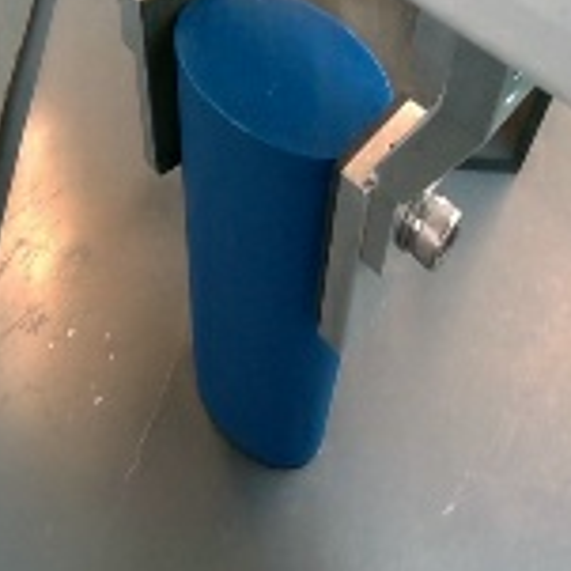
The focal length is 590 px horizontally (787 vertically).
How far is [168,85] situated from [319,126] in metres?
0.048

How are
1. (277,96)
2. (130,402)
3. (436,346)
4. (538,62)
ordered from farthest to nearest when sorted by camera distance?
1. (436,346)
2. (130,402)
3. (277,96)
4. (538,62)

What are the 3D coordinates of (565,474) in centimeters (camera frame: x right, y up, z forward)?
(9.4, -4.8, 20.6)

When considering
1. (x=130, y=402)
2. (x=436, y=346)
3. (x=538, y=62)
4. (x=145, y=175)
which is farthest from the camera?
(x=145, y=175)

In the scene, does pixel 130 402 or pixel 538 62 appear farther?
pixel 130 402

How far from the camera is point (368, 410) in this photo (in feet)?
0.685

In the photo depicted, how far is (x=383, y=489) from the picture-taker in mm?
195

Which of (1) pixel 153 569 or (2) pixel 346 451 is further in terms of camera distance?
(2) pixel 346 451

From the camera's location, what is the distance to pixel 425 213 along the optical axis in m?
0.120

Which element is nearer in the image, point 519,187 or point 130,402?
point 130,402

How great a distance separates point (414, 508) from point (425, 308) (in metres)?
0.063

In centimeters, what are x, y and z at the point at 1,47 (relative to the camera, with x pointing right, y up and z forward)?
(-12.6, 7.9, 25.5)

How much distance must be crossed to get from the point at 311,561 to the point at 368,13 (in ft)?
0.687

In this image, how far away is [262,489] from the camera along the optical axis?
19.1 cm

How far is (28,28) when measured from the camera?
0.277m

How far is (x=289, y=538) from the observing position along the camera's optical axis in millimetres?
184

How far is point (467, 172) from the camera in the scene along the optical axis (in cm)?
26.9

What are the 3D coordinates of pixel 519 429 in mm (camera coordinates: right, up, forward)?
(82, -38, 212)

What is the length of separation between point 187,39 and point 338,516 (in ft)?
0.387

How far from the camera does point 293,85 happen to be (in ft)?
0.452

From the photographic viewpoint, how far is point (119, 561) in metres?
0.174

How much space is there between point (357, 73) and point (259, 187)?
0.032m

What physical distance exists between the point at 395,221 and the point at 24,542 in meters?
0.134
